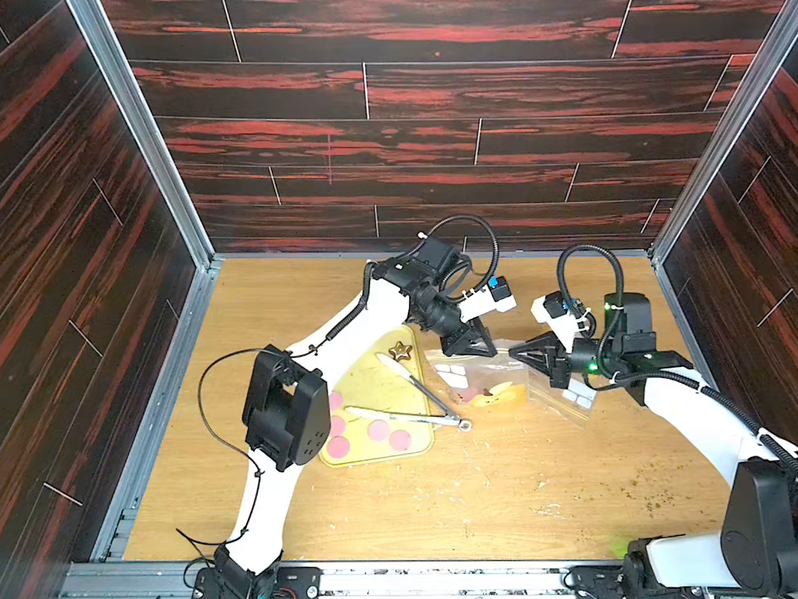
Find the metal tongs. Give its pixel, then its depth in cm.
(445, 417), 91.1 cm
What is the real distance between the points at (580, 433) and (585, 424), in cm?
2.2
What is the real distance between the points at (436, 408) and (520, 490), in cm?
21.2
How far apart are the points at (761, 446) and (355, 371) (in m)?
0.704
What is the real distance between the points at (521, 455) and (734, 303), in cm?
53.8
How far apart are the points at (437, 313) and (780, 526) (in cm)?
46.8
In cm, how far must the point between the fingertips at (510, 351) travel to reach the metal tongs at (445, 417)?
19.6
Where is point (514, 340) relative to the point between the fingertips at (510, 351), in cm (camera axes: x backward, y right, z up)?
2.1, 0.3, 2.1
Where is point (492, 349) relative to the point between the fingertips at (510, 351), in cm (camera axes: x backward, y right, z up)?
1.3, -3.2, 0.6
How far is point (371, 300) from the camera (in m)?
0.621
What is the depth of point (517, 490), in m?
0.856
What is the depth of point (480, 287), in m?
0.747
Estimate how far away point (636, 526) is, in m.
0.822
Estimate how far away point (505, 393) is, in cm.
87.7
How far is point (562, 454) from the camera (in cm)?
89.1
